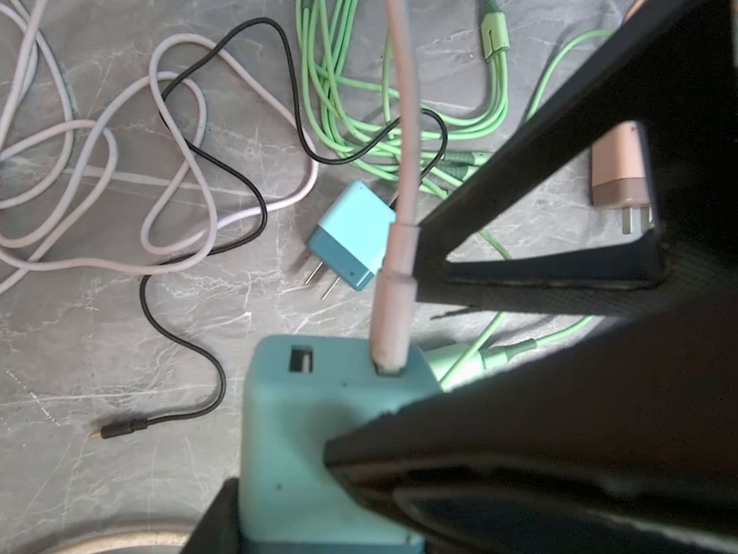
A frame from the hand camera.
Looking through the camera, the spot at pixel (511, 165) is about 8.5 centimetres away.
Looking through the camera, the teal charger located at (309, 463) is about 7.5 centimetres away.
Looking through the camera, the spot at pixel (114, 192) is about 21.3 centimetres away.
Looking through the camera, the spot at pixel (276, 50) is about 22.9 centimetres away.
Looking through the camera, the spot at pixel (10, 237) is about 20.2 centimetres away.
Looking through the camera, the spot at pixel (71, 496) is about 21.1 centimetres away.
